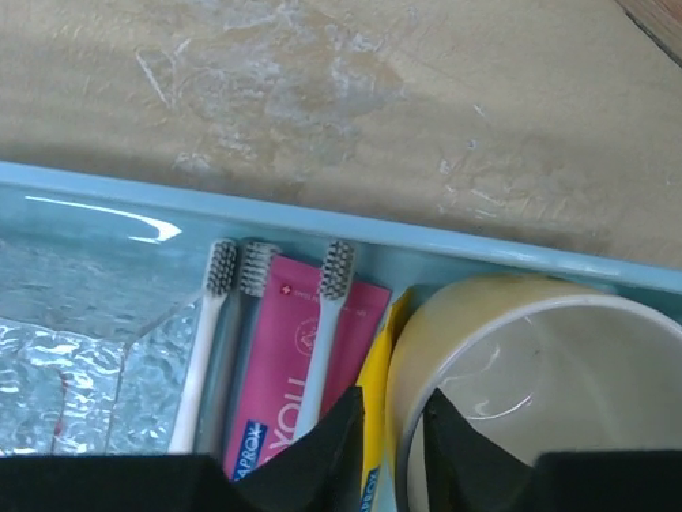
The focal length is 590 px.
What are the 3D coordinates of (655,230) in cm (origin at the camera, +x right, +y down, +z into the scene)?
(12.7, -1.0, 22.6)

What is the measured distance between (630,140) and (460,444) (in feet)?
0.582

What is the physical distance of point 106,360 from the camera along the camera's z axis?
0.478 feet

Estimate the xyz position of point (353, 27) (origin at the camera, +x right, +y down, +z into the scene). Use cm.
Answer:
(0.5, -8.6, 22.2)

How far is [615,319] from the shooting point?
0.472ft

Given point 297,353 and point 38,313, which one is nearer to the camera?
point 38,313

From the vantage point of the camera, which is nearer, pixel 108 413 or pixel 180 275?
pixel 108 413

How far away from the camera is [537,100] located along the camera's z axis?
0.223 meters

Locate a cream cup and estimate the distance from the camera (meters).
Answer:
(577, 377), 0.189 meters

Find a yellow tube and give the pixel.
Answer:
[376,377]

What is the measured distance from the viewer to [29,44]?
0.226 metres

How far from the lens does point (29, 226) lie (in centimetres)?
22.7

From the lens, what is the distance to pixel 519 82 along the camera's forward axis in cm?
22.2

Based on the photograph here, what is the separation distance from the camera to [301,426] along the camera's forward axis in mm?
202

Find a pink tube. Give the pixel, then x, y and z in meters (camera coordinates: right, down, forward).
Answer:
(293, 364), at (-0.016, 0.038, 0.209)

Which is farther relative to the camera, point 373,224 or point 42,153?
point 42,153

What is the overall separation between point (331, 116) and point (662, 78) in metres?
0.132

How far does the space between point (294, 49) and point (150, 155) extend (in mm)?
67

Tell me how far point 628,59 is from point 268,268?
16.1 centimetres

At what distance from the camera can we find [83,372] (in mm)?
145
